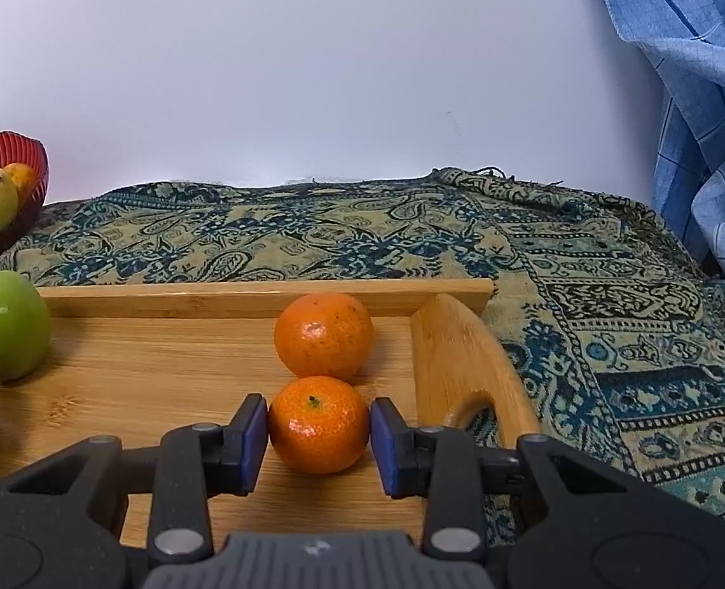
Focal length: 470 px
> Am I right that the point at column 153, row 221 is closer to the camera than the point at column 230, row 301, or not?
no
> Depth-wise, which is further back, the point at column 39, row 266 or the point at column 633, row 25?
point at column 633, row 25
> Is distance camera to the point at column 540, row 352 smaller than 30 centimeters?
yes
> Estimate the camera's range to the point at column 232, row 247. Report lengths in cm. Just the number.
35.3
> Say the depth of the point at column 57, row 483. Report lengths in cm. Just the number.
7.0
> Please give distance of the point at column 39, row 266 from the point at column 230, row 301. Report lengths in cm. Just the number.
21.6
